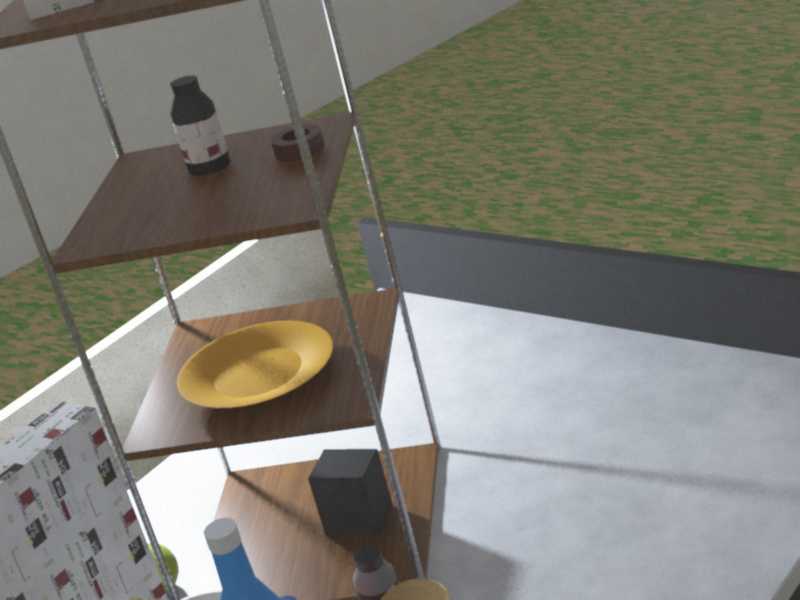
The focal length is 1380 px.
Q: Range to the box at (351,492)?
(A) 10 feet
(B) 5 feet
A: B
Q: I need to know: is pixel (632,97) nearer the camera than the bottle at (372,574) is?
(A) Yes
(B) No
A: B
Q: Which is nearest the camera out of pixel (212,527) and pixel (400,289)?
(A) pixel (212,527)
(B) pixel (400,289)
A: A
Q: In this photo, does the plate at (254,364) lie less than 10 feet from the point the shot was taken from?
(A) Yes
(B) No
A: A
Q: What is the Euclidean distance between the bottle at (372,574) and pixel (212,527)?
(A) 2 feet
(B) 3 feet
(C) 1 foot
A: C
Q: Where along the depth axis is pixel (293,332), counting from the camera?
(A) 5 feet
(B) 11 feet
A: A
Q: Pick the farther one: pixel (215,173) or pixel (398,416).
(A) pixel (215,173)
(B) pixel (398,416)
A: B
